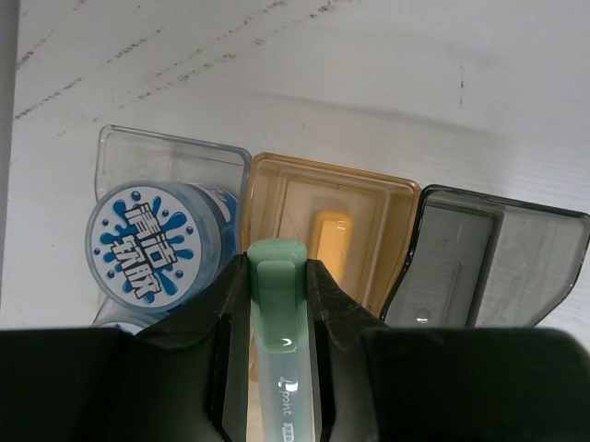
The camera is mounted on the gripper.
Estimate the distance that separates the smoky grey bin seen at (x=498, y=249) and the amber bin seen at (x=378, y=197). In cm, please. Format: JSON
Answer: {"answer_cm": 8.2}
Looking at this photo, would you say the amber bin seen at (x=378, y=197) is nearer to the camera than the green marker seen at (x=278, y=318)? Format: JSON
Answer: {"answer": false}
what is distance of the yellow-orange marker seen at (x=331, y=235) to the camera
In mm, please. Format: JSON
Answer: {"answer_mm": 221}
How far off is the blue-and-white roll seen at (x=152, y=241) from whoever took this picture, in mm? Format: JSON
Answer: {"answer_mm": 169}
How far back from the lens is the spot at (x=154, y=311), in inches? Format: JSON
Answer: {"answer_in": 6.8}
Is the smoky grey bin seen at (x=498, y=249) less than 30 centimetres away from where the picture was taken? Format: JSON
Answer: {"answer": true}
